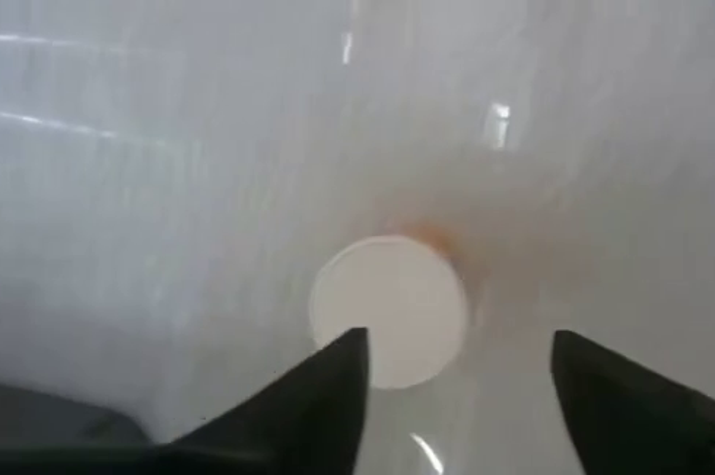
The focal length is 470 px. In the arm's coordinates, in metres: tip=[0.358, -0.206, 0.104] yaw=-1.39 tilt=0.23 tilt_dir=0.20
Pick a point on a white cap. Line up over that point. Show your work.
White cap: pixel (388, 290)
Spot straight below the gripper: (454, 315)
Error right in the picture ≈ -0.020 m
Error up in the picture ≈ 0.008 m
Picture right, in the arm's axes = (cos(yaw), sin(yaw)) = (cos(-1.39), sin(-1.39)) = (0.180, -0.984)
Picture up, in the arm's axes = (-sin(yaw), cos(yaw)) = (0.984, 0.180)
Move = error right × picture right + error up × picture up = -0.020 × (0.180, -0.984) + 0.008 × (0.984, 0.180) = (0.004, 0.021) m
Target = tip + move = (0.358, -0.206) + (0.004, 0.021) = (0.362, -0.185) m
Distance to move = √(0.004² + 0.021²) = 0.021 m
Lined up before moving (within 0.02 m)? 0.021 ≥ 0.02, so no
